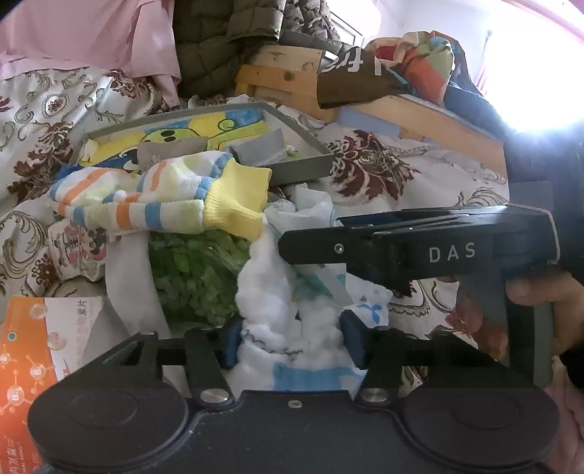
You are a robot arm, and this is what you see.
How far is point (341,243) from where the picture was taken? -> 12.5 cm.
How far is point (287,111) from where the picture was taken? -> 49.2 cm.
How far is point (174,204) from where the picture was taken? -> 13.8 cm.
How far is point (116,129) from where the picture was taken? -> 37.4 cm.
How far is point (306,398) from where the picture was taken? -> 6.0 cm.
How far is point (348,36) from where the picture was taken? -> 157.5 cm.
